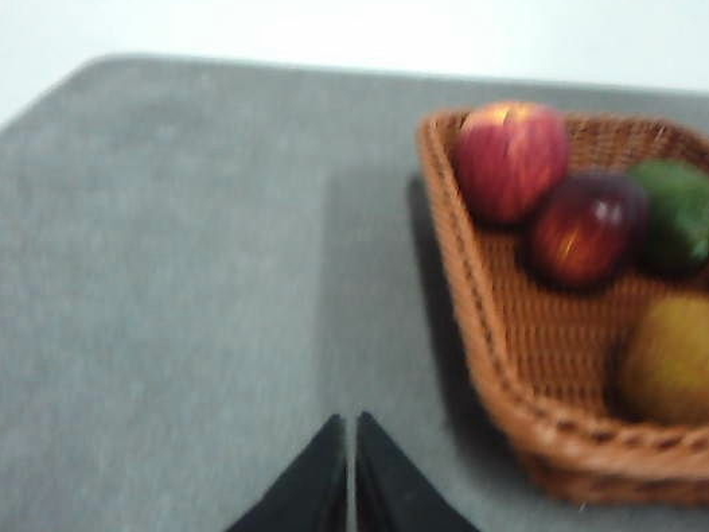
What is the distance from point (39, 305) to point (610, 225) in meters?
0.293

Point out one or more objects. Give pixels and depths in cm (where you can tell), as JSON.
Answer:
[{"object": "red apple", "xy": [510, 160], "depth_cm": 35.3}, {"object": "green fruit", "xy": [681, 213], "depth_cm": 32.9}, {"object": "golden fruit", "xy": [697, 358], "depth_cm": 23.1}, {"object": "dark purple fruit", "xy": [585, 228], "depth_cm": 30.9}, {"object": "wicker basket", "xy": [503, 325]}]

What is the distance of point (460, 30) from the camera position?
673 millimetres

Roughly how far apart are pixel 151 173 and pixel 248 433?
0.261m

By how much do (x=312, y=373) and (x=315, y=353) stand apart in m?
0.014

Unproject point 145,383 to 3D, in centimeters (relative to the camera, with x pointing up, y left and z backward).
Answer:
(-5.3, 9.4, -27.4)

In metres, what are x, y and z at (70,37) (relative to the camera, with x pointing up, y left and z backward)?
(0.247, 0.306, -0.669)

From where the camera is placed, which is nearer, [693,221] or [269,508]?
[269,508]

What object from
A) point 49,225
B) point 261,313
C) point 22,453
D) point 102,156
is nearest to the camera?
point 22,453

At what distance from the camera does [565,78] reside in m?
0.704

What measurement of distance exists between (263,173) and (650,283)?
27.6cm

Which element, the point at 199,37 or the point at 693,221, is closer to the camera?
the point at 693,221

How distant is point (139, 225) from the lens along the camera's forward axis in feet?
1.271

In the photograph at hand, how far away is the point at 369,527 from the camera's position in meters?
0.100

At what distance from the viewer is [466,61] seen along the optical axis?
0.691 metres

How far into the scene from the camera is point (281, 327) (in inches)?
12.30

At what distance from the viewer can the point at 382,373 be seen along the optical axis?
28.8 cm

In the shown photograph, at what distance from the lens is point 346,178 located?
0.464 metres
